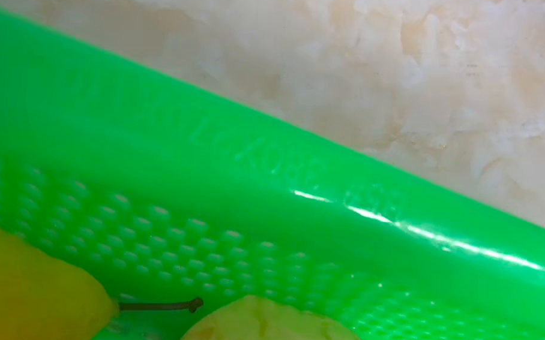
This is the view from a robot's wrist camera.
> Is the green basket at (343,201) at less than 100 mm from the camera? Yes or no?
Yes
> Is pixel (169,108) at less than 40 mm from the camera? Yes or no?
No
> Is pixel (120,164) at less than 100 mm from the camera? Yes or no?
Yes
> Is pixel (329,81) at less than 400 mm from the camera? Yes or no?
Yes
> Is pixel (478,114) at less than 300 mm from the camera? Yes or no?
Yes
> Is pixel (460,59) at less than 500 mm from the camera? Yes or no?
Yes
